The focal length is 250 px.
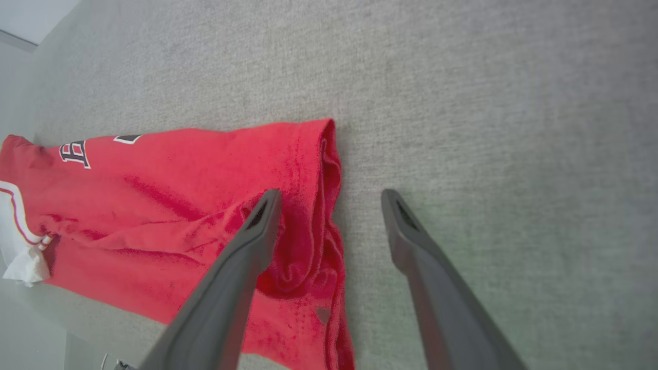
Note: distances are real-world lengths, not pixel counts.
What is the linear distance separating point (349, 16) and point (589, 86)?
109 mm

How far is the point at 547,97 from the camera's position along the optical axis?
0.10m

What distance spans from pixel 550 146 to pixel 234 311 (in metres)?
0.12

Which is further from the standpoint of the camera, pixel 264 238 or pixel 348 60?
pixel 348 60

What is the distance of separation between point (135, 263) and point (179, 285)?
0.162ft

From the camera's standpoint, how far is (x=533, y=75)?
0.10 meters

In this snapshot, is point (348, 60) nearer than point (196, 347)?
No

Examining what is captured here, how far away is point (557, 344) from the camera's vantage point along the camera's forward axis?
0.09m

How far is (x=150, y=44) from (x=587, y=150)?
0.29 meters

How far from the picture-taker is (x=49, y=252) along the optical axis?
0.24 m

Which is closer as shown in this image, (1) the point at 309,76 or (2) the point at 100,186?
(1) the point at 309,76

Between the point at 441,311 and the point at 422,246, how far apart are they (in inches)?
0.77

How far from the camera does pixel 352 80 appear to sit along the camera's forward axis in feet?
0.41

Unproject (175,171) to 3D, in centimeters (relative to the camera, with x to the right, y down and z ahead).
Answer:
(-9.6, -0.6, 15.9)

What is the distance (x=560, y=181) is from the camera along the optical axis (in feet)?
0.30

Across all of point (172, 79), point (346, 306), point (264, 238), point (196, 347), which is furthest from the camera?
point (172, 79)

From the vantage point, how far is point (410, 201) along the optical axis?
0.11 m

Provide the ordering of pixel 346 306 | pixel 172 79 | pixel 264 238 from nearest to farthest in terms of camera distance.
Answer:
1. pixel 264 238
2. pixel 346 306
3. pixel 172 79

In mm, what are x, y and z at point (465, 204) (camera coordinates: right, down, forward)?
(57, 10, 103)

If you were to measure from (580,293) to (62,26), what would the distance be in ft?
1.97

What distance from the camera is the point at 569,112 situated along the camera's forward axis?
3.60 inches

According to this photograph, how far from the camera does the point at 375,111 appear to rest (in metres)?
0.12

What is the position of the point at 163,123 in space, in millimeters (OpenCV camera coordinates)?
(-119, -42, 181)
